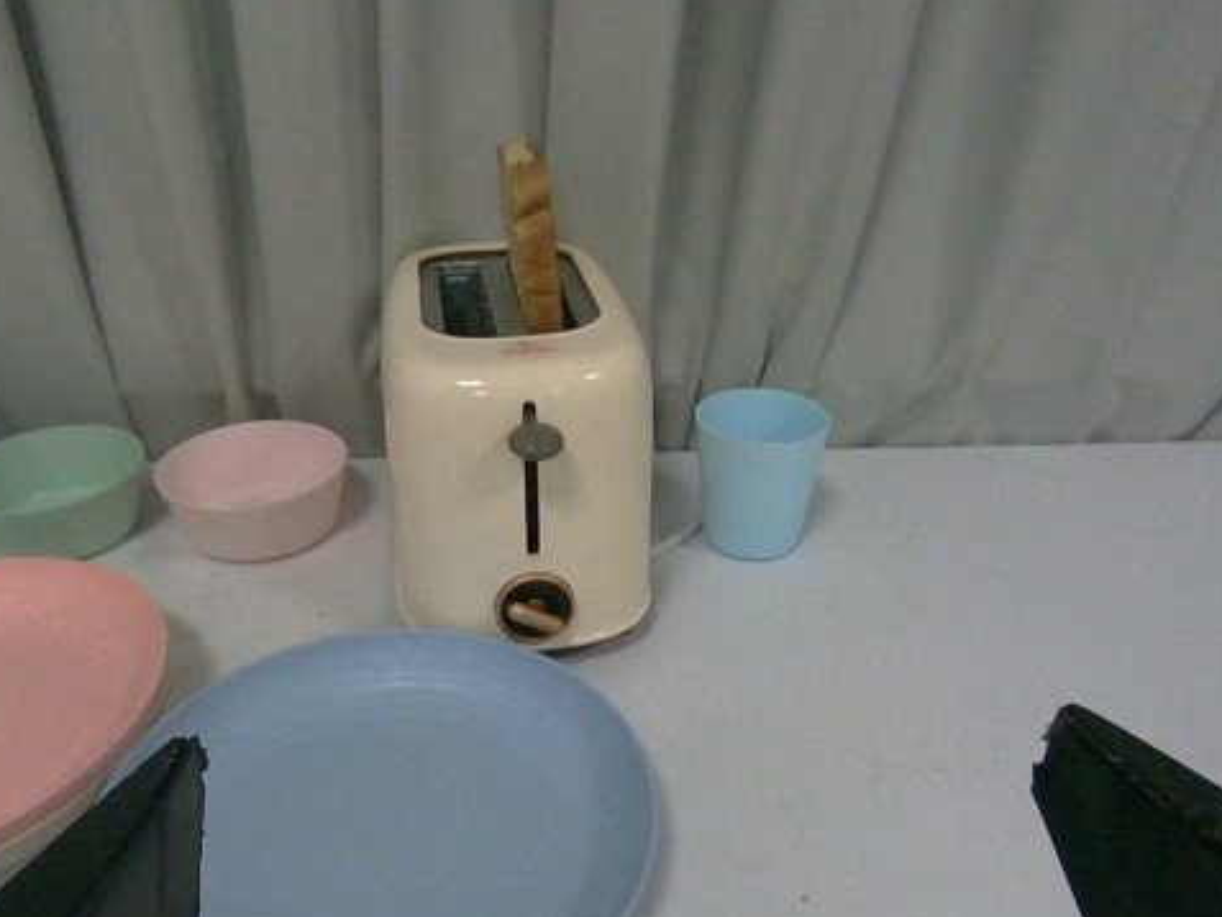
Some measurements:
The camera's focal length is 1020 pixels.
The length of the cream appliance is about 176 mm.
